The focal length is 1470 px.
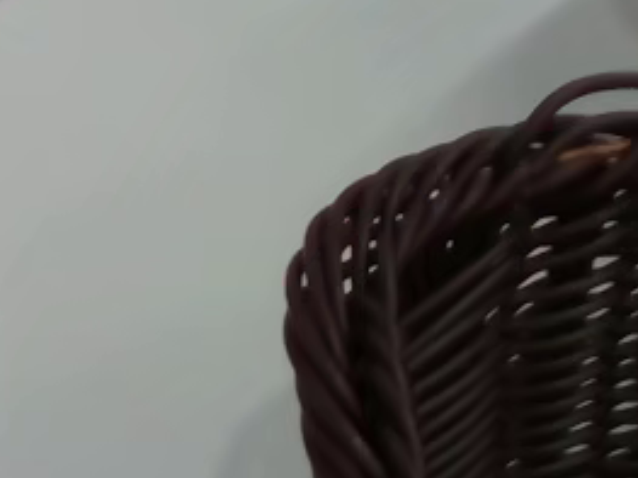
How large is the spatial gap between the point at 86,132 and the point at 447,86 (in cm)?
11.5

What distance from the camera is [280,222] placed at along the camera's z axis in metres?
0.45

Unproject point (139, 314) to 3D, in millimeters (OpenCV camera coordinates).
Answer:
(-52, 22, 426)

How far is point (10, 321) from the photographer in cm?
42.6

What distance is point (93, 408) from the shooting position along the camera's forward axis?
406mm

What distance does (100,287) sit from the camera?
17.03 inches

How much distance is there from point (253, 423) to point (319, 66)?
136mm

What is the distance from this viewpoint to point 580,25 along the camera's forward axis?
48.9 cm

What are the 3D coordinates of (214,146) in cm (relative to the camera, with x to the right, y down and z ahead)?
(-3.3, -2.9, 46.6)

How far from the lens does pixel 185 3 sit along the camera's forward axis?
0.51 meters

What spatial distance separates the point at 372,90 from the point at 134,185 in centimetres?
8.2

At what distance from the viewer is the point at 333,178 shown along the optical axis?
1.493ft

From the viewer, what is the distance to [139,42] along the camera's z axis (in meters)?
0.50
